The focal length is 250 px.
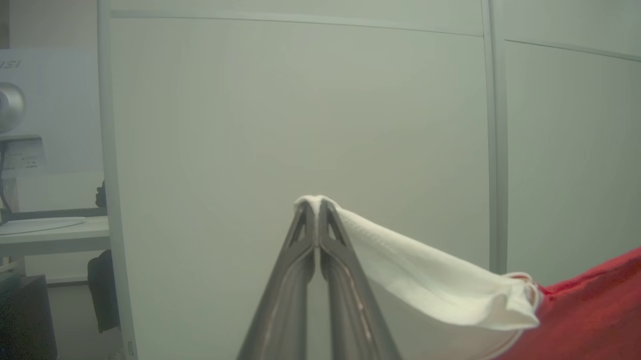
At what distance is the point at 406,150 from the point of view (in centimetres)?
56.1

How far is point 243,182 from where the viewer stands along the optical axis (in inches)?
19.82

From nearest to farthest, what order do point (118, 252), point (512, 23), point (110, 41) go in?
point (110, 41), point (118, 252), point (512, 23)

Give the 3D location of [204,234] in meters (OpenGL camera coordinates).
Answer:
(-0.237, -0.089, -0.504)

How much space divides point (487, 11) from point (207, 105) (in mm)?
689

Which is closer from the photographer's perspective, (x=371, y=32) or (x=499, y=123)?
(x=371, y=32)

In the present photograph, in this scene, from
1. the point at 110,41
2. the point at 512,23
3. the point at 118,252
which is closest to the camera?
the point at 110,41

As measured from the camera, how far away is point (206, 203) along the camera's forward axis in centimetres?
49.7

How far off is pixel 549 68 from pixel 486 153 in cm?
30.4

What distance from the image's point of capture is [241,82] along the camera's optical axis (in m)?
0.484

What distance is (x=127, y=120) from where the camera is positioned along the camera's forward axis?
0.466m

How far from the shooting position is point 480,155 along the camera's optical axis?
598 millimetres

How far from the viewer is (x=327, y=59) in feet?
1.675

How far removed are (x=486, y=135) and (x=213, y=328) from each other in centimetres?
77.8

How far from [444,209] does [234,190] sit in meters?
0.485

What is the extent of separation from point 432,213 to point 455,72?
0.340m

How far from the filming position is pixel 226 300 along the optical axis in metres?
0.527

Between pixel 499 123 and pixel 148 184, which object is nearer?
pixel 148 184

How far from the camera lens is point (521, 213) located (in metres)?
0.635

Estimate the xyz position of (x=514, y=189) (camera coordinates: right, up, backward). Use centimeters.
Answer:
(50.5, 0.3, -62.5)

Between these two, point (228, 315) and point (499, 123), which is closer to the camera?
point (228, 315)

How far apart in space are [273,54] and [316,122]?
15.5 centimetres

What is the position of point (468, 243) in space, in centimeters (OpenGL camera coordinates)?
(37.6, -13.3, -61.6)
